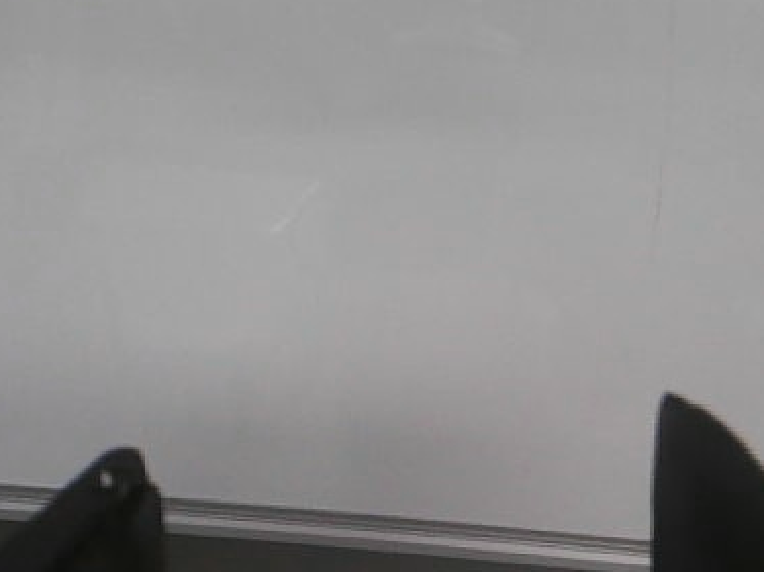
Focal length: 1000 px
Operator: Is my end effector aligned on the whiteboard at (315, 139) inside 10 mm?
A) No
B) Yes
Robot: A) No
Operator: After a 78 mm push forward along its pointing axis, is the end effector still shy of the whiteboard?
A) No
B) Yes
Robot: B) Yes
